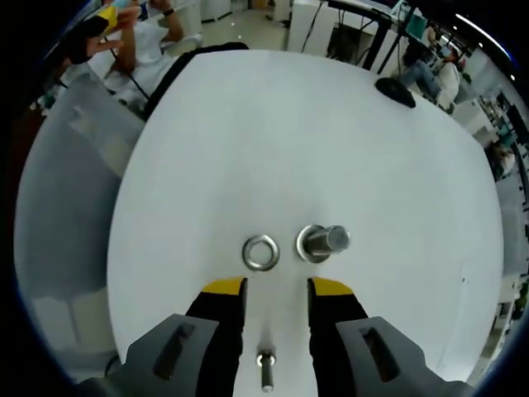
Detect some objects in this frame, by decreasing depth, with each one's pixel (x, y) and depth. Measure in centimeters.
- black computer mouse: [391, 88], 24.1 cm
- metal ring: [305, 231], 16.6 cm
- metal ring: [254, 266], 15.7 cm
- metal bolt: [315, 243], 12.7 cm

